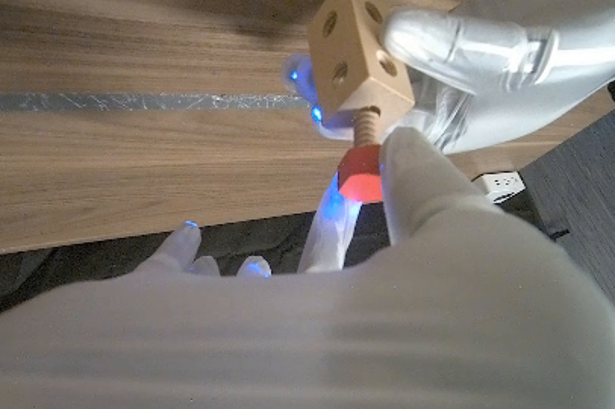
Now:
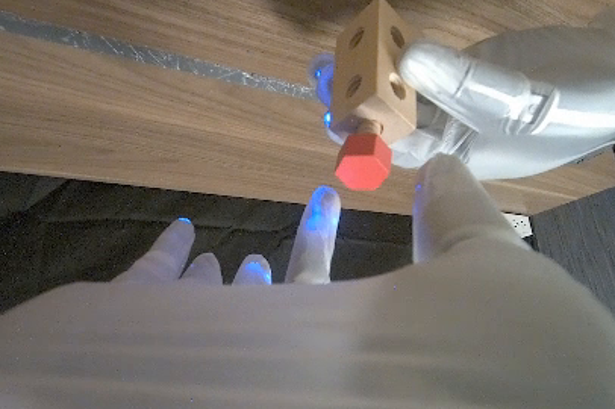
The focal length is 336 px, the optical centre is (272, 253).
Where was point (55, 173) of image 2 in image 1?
[39, 245]
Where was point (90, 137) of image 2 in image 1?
[67, 199]
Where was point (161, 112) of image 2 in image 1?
[136, 157]
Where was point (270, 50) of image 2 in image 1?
[235, 67]
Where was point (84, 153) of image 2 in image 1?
[64, 218]
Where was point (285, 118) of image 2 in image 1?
[263, 133]
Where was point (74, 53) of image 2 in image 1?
[35, 118]
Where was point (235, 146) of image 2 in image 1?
[217, 172]
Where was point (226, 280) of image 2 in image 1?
hidden
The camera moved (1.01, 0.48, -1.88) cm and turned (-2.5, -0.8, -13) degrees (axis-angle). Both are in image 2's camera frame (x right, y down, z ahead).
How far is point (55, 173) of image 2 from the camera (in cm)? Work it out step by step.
Same point in image 1: (39, 245)
Lens distortion: small
Without the rotation = (39, 245) rotated by (2.5, 0.8, 13) degrees = (54, 179)
Parallax in y = 179 − 173 = 6 px, too small to triangulate
Depth ≈ 47.5 cm
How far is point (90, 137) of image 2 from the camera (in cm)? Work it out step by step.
Same point in image 1: (67, 199)
Lens distortion: small, but non-square pixels can throw off triangulation
Depth ≈ 40.6 cm
